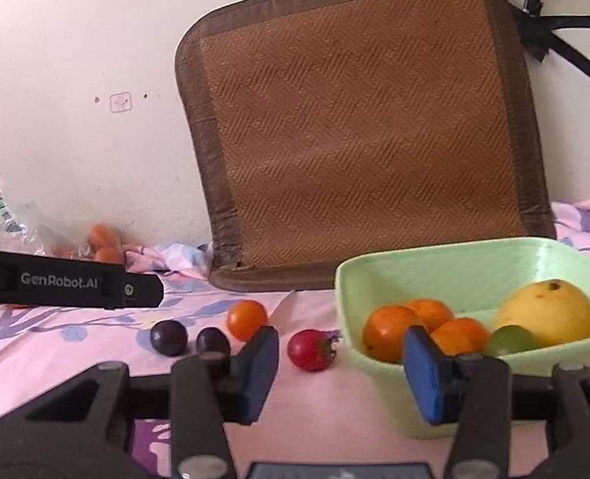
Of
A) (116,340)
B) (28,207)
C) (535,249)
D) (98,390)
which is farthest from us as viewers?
(28,207)

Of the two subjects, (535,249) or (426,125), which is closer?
(535,249)

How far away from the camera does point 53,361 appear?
0.33 metres

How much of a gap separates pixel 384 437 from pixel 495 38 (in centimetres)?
40.7

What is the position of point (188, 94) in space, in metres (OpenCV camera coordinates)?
(-0.127, -0.168, 0.517)

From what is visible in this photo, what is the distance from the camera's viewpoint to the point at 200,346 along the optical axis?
1.026ft

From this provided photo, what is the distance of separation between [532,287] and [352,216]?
0.30 m

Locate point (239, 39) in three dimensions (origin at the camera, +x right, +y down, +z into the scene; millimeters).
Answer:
(-65, -223, 481)

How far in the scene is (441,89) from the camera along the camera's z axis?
17.67 inches

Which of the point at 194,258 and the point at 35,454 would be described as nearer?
the point at 35,454

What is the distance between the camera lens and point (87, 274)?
6.89 inches

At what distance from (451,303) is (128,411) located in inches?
11.39

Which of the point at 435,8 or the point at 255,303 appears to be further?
the point at 435,8

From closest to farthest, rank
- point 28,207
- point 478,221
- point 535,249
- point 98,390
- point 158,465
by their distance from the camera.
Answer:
point 98,390, point 158,465, point 535,249, point 478,221, point 28,207

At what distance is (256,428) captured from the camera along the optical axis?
235 millimetres

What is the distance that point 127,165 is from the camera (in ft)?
1.87

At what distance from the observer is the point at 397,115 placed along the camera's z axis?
1.532ft

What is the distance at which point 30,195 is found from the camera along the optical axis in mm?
617

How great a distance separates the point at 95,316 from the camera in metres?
0.42

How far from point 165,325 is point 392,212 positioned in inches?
10.86

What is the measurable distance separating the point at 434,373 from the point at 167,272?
496 mm

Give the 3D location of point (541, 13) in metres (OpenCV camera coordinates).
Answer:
(0.270, -0.252, 0.417)

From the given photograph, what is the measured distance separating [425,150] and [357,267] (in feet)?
0.66
